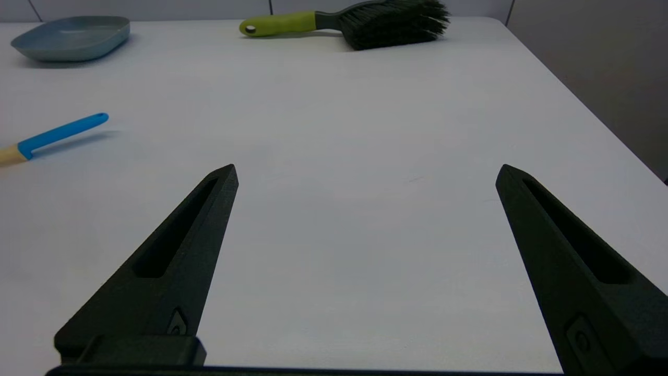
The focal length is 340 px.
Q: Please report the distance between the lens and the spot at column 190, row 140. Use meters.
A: about 0.368 m
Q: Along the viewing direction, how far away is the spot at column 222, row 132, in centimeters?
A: about 37.5 cm
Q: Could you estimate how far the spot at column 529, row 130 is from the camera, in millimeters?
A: about 366 mm
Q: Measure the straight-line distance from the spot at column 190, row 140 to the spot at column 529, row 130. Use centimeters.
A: about 38.0 cm
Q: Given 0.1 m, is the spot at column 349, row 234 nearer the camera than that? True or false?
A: false
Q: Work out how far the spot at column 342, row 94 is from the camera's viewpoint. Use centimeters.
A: about 42.7 cm
